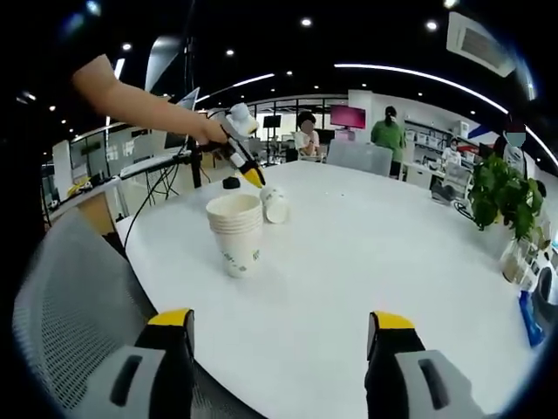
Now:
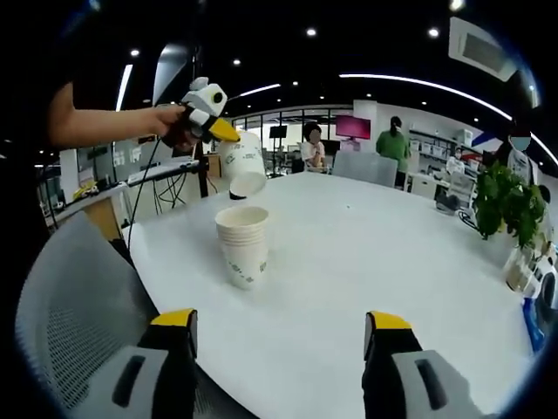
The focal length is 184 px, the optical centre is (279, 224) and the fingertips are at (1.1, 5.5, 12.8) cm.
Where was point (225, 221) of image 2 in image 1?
[217, 209]
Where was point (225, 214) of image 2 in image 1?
[217, 202]
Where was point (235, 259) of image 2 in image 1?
[228, 248]
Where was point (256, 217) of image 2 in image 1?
[249, 205]
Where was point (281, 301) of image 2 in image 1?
[275, 293]
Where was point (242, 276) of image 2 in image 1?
[235, 265]
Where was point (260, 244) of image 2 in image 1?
[252, 232]
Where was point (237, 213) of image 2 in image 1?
[229, 201]
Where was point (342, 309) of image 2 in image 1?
[338, 301]
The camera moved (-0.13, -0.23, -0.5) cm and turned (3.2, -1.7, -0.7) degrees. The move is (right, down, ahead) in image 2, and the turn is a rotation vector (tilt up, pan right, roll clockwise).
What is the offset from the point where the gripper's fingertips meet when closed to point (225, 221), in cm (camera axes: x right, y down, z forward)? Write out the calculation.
Same point in image 1: (217, 209)
Lens distortion: small
Corrected for the turn = (217, 209) rotated by (-3.2, 1.7, 0.7) degrees = (223, 219)
Parallax in x = 223 - 225 = -2 px, too small to triangulate
Estimated depth ≈ 25.3 cm
Right of the camera ≈ -7.7 cm
Down from the camera ≈ -0.5 cm
Offset = (right, down, depth) - fingertips = (-7.7, -0.5, 25.3) - (1.1, 5.5, 12.8) = (-8.8, -6.0, 12.5) cm
Between the fingers? no
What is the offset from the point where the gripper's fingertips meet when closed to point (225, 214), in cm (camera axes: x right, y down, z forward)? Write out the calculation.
Same point in image 1: (217, 202)
Lens distortion: small
Corrected for the turn = (217, 202) rotated by (-3.2, 1.7, 0.7) degrees = (224, 212)
Parallax in y = 212 - 214 = -2 px, too small to triangulate
Estimated depth ≈ 25.7 cm
Right of the camera ≈ -7.9 cm
Down from the camera ≈ -1.5 cm
Offset = (right, down, depth) - fingertips = (-7.9, -1.5, 25.7) - (1.1, 5.5, 12.8) = (-9.0, -7.0, 12.9) cm
Between the fingers? no
